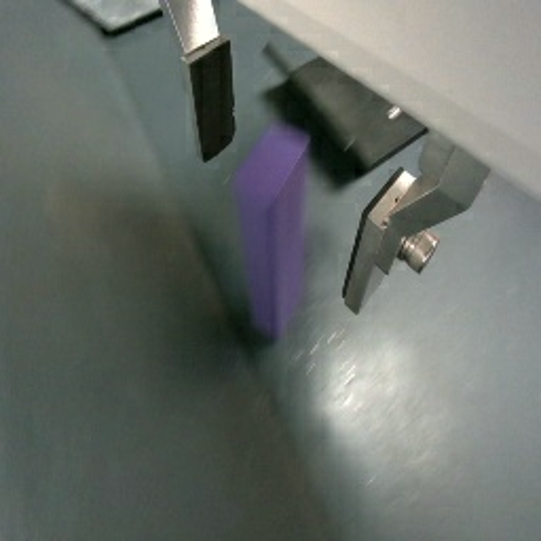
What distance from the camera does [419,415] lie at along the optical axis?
19.3 cm

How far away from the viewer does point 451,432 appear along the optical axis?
188 mm

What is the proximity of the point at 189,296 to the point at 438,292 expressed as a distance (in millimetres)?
167

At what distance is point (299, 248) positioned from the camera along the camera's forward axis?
0.188 metres

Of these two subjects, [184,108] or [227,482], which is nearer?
[227,482]

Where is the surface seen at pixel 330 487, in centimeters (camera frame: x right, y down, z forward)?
(3.7, 9.0, 18.1)

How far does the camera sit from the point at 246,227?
0.154m

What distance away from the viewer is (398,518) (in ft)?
0.565

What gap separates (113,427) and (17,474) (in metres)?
0.032

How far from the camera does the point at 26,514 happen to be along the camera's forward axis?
9.8 centimetres

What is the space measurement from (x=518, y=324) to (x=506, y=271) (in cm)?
3.1

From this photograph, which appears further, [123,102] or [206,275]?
[123,102]

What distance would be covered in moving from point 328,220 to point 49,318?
18.9 cm

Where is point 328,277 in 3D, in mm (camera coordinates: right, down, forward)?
(46, 4, 235)

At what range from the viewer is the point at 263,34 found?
0.371 metres

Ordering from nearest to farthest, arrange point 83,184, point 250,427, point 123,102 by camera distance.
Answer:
1. point 250,427
2. point 83,184
3. point 123,102

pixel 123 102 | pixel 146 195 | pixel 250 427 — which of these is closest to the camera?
pixel 250 427

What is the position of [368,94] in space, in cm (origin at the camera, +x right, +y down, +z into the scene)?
(9.7, -12.3, 30.5)

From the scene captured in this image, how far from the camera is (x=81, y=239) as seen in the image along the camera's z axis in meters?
0.175

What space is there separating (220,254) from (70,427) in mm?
145

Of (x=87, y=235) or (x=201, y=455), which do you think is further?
(x=87, y=235)

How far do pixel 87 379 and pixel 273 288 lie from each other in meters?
0.092

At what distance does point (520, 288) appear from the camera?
222mm
